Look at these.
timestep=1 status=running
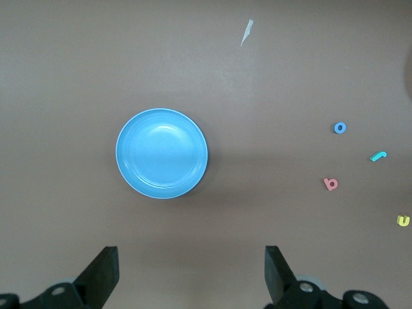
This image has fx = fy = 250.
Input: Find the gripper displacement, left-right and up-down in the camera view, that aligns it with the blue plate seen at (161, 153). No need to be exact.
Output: 92 mm to the left / 38 mm up
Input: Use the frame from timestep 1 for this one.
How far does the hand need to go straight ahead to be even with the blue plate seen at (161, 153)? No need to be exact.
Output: 391 mm
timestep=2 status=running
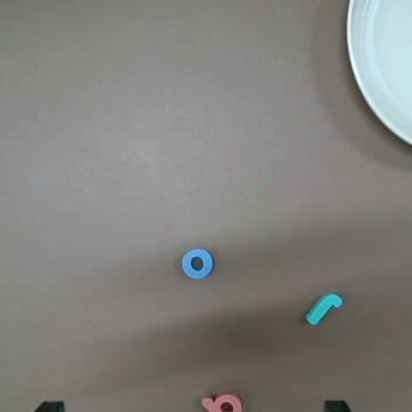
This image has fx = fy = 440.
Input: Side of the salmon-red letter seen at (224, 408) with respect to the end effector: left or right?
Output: right
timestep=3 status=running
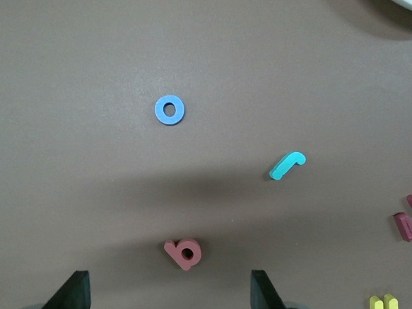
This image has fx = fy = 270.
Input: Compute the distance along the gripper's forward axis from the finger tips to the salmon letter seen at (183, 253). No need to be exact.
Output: 84 mm
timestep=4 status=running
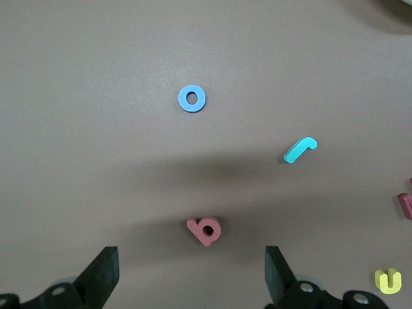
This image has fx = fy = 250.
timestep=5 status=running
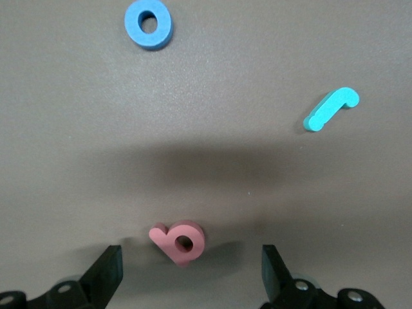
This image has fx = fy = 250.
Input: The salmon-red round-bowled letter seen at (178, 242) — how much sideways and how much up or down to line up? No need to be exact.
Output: 8 mm to the left / 9 mm up
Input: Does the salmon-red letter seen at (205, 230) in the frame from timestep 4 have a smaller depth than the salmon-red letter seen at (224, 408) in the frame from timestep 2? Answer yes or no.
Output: yes
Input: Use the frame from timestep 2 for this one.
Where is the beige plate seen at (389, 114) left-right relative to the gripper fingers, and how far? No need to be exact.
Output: 142 mm to the right
